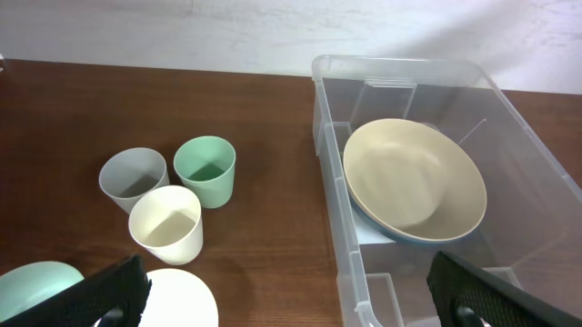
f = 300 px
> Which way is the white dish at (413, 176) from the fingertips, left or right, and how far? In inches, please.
right 7.8 inches
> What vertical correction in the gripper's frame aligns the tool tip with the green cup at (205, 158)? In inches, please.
down 4.1 inches
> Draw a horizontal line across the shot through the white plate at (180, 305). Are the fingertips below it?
no
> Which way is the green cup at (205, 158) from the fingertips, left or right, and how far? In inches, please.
left 4.8 inches
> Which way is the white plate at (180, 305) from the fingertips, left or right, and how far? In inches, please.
left 4.9 inches
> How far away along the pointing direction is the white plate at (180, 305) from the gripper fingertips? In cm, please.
about 15.5 centimeters
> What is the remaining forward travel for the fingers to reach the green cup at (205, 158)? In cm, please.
about 30.9 centimeters
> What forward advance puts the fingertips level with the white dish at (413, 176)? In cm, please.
about 35.0 centimeters
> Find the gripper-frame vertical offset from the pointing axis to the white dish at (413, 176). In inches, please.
down 6.2 inches
